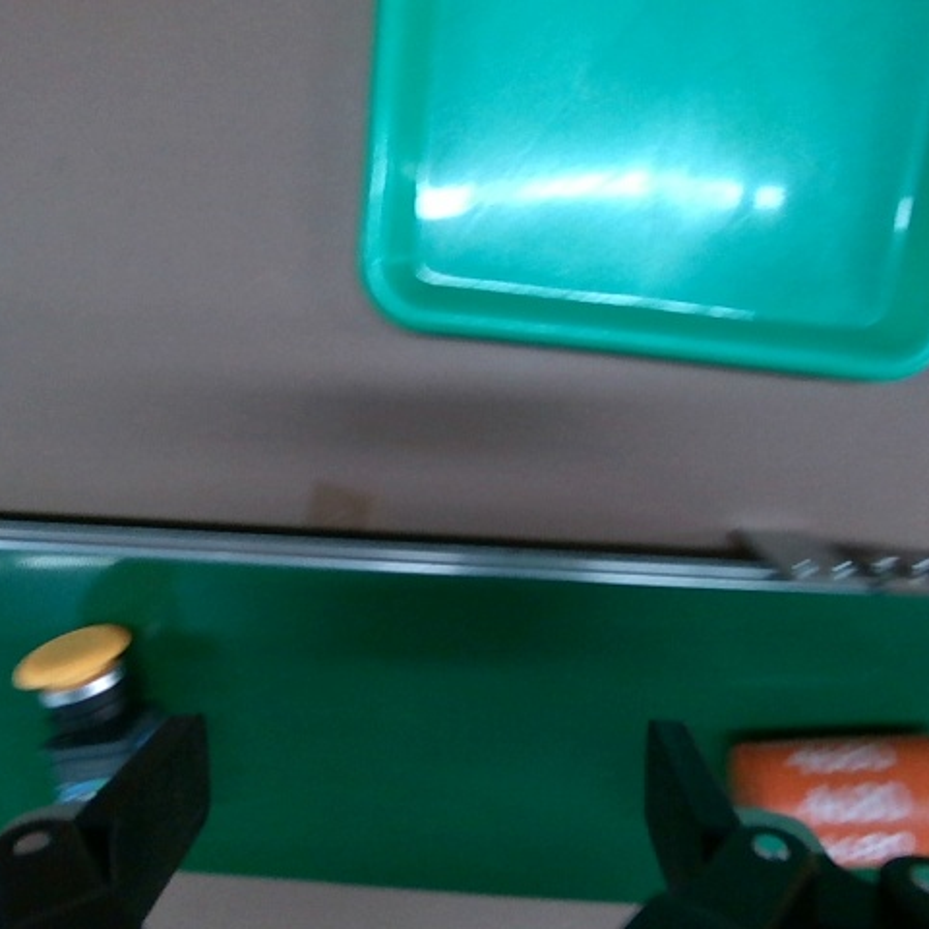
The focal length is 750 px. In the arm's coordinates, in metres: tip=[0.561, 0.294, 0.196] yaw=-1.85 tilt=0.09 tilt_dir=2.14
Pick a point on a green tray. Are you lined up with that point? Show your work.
Green tray: at (734, 182)
Spot straight below the gripper: (473, 553)
Offset right in the picture ≈ 0.112 m
Offset up in the picture ≈ 0.150 m
Picture right, in the arm's axes = (cos(yaw), sin(yaw)) = (cos(-1.85), sin(-1.85)) = (-0.276, -0.961)
Picture up, in the arm's axes = (-sin(yaw), cos(yaw)) = (0.961, -0.276)
Move = offset right × picture right + offset up × picture up = 0.112 × (-0.276, -0.961) + 0.150 × (0.961, -0.276) = (0.113, -0.149) m
Target = tip + move = (0.561, 0.294) + (0.113, -0.149) = (0.674, 0.145) m
Distance to move = √(0.113² + (-0.149)²) = 0.187 m
Lined up (within 0.02 m)? 0.187 ≥ 0.02, so no
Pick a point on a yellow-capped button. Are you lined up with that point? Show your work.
Yellow-capped button: at (80, 657)
Spot straight below the gripper: (473, 553)
Offset right in the picture ≈ -0.152 m
Offset up in the picture ≈ -0.035 m
Picture right, in the arm's axes = (cos(yaw), sin(yaw)) = (cos(-1.85), sin(-1.85)) = (-0.276, -0.961)
Picture up, in the arm's axes = (-sin(yaw), cos(yaw)) = (0.961, -0.276)
Move = offset right × picture right + offset up × picture up = -0.152 × (-0.276, -0.961) + (-0.035) × (0.961, -0.276) = (0.008, 0.156) m
Target = tip + move = (0.561, 0.294) + (0.008, 0.156) = (0.569, 0.450) m
Distance to move = √(0.008² + 0.156²) = 0.156 m
Lined up (within 0.02 m)? 0.156 ≥ 0.02, so no
